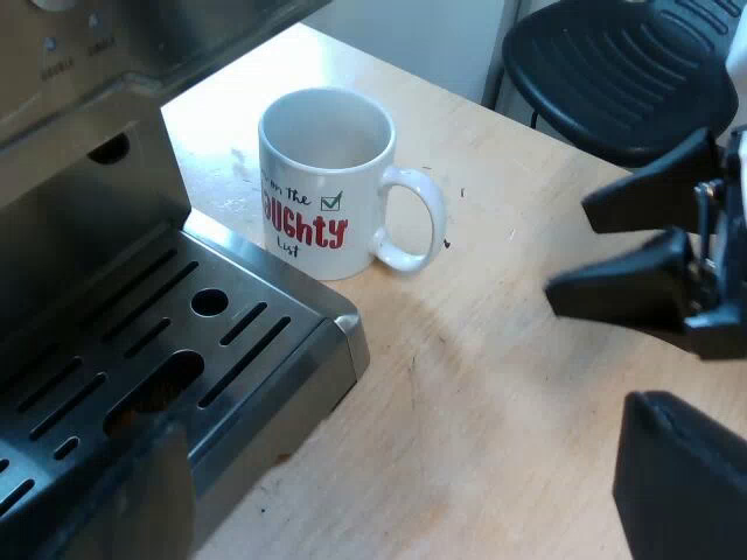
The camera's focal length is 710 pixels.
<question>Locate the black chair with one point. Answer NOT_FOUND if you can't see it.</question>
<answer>column 619, row 70</answer>
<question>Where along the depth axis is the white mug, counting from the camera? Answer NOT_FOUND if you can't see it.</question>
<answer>Approximately 38.9 cm.</answer>
